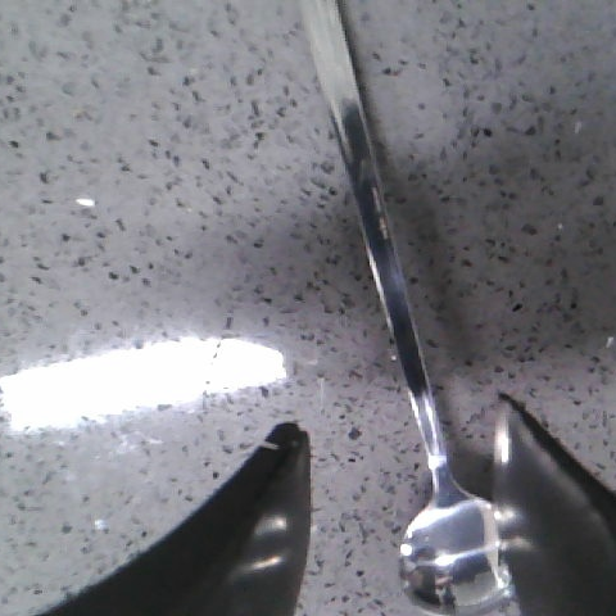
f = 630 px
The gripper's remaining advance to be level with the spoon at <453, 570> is 4 centimetres.
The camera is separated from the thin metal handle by 16 centimetres.
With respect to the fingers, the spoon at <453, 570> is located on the right.
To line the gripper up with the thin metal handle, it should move 1 centimetre left and 6 centimetres up.
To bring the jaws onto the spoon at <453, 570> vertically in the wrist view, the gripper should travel 7 centimetres down.
